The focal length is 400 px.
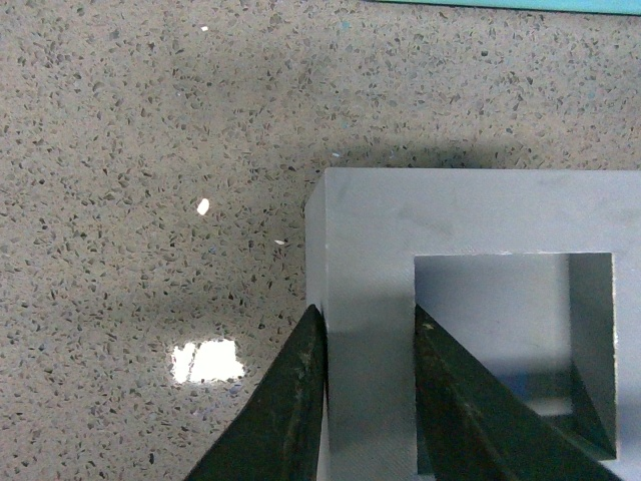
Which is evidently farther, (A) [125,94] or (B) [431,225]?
(A) [125,94]

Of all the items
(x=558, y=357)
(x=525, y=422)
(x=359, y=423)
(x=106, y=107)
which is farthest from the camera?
(x=106, y=107)

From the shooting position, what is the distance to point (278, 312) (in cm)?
16.4

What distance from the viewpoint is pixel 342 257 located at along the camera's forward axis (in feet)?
0.290

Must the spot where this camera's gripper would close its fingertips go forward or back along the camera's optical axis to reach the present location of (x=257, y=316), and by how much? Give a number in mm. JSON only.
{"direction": "forward", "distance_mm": 62}

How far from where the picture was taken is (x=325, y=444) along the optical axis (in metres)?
0.090

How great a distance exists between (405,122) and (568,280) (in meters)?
0.094

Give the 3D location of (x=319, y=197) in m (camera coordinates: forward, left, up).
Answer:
(0.098, 0.000, 0.012)

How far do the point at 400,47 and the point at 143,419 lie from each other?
18.7 cm

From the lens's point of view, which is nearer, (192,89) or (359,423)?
(359,423)

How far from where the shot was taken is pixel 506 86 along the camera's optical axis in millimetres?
175

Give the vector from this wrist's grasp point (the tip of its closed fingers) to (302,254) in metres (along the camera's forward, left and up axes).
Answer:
(0.063, 0.017, 0.016)

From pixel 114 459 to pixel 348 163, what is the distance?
0.499 ft

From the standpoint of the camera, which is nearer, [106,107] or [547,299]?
[547,299]

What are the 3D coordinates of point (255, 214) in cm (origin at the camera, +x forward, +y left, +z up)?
(16.4, 2.6, 1.3)

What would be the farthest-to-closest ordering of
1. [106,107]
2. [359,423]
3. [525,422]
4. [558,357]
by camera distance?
[106,107] > [558,357] > [359,423] > [525,422]

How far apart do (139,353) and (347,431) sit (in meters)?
0.106

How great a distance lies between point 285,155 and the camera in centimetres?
16.5

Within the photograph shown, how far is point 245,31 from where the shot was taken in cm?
16.5

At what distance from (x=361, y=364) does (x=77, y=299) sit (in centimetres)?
12.5

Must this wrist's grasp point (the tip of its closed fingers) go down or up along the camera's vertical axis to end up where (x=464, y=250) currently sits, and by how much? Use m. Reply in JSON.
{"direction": "up", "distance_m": 0.018}

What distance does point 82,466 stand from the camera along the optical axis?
157mm

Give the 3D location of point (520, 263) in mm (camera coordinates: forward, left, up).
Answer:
(106, -54, -4)

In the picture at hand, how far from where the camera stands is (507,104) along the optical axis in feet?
0.574

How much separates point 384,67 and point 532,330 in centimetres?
12.1

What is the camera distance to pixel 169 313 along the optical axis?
160 millimetres

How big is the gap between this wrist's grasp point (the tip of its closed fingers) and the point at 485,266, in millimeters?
36
